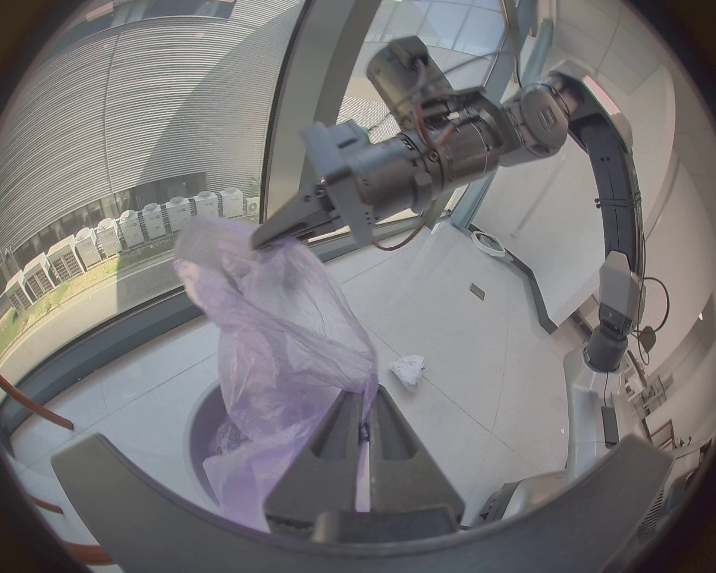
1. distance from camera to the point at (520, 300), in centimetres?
128.5
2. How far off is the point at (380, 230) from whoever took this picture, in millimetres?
1141
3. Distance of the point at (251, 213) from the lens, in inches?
20.4
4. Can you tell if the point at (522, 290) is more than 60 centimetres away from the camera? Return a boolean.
true
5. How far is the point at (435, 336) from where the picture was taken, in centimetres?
71.5
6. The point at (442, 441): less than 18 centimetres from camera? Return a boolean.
false
